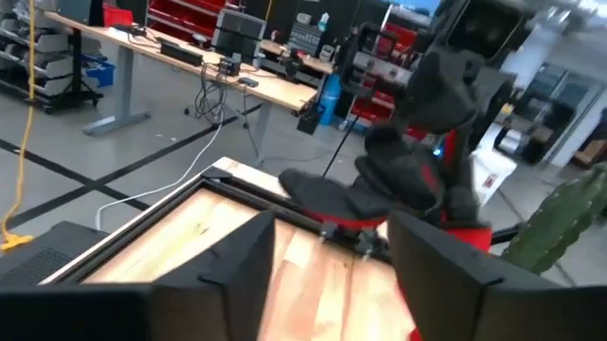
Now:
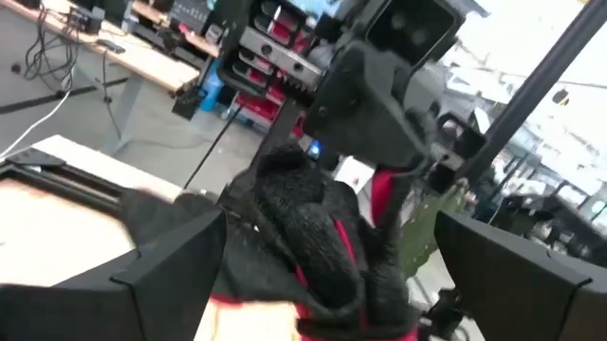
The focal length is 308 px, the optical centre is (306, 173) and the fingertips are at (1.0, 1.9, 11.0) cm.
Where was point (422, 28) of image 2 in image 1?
[494, 28]
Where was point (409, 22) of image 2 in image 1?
[481, 25]
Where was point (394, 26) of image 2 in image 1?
[468, 31]
